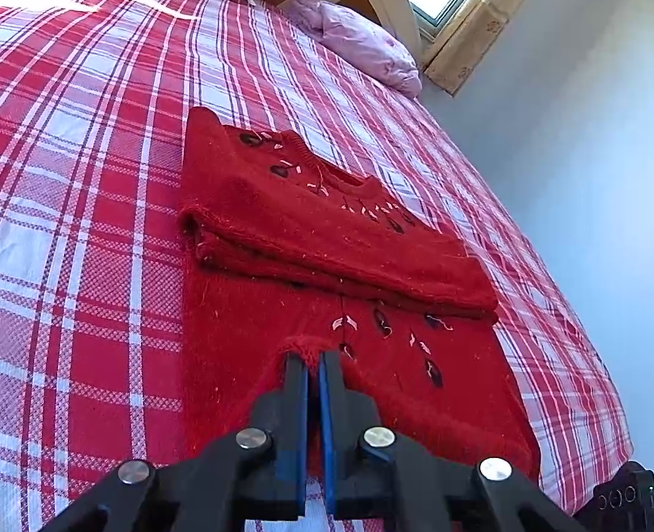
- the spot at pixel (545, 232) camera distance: 180.4 cm
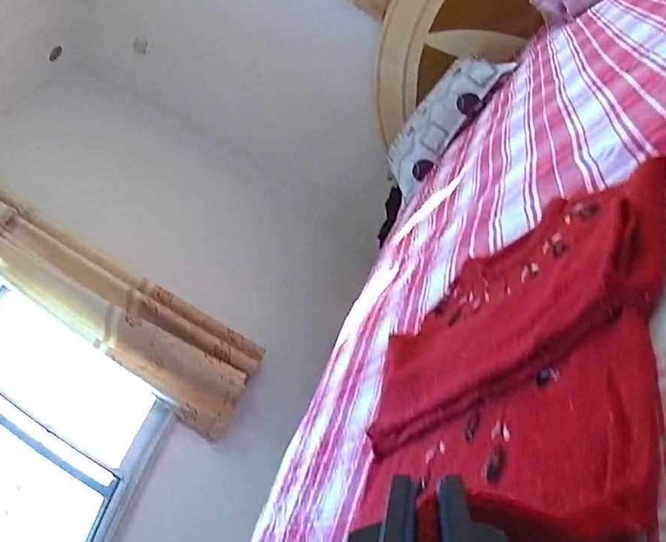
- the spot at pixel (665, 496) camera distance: 15.6 cm
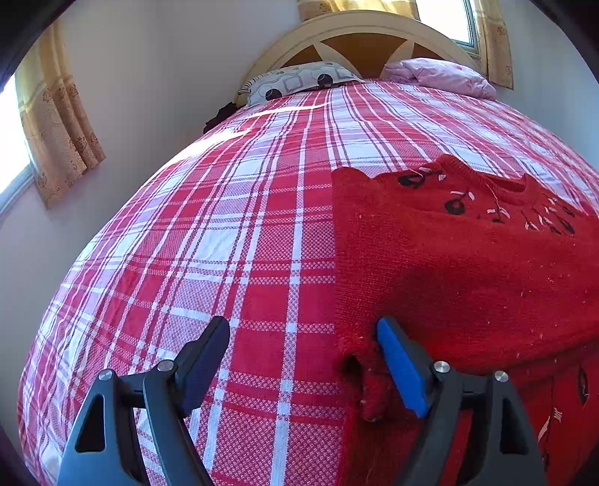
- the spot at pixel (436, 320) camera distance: 10.6 cm
